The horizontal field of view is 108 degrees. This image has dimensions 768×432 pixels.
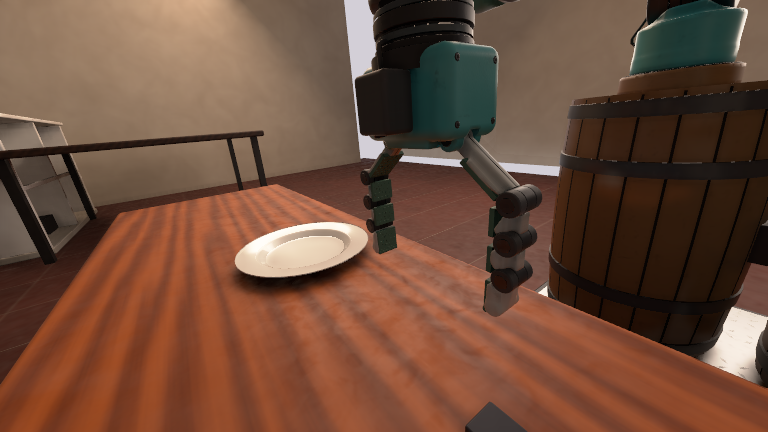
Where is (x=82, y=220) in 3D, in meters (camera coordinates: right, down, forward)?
(-2.922, 0.044, 2.728)

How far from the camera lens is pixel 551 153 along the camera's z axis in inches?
144.66

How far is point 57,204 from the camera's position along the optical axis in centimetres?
251.0

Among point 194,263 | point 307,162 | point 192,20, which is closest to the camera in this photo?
point 194,263

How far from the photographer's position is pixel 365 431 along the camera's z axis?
236mm

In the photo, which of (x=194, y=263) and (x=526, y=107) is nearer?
(x=194, y=263)

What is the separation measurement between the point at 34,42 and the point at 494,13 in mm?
5351

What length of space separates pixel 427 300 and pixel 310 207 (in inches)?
24.15

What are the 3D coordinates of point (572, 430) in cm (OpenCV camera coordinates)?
(15.0, 17.1, 22.4)

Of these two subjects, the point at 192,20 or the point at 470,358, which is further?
the point at 192,20

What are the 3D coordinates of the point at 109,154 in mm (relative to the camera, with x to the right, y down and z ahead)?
(-3419, -766, 3506)

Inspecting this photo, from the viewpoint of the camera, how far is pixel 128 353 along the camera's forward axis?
34.5 centimetres

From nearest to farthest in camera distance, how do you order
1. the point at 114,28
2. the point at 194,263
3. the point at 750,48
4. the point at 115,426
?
1. the point at 115,426
2. the point at 194,263
3. the point at 750,48
4. the point at 114,28

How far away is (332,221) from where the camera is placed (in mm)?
761

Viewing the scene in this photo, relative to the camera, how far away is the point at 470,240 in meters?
1.71

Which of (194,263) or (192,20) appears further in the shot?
(192,20)

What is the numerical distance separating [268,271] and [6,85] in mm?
4717

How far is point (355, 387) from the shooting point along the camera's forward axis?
0.28 m

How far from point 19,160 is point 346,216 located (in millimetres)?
3327

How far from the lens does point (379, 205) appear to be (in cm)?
27.2

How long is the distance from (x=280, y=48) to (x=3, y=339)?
14.708 feet

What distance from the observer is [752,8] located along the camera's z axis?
2225 millimetres

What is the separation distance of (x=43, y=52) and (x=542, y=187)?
543.5 centimetres
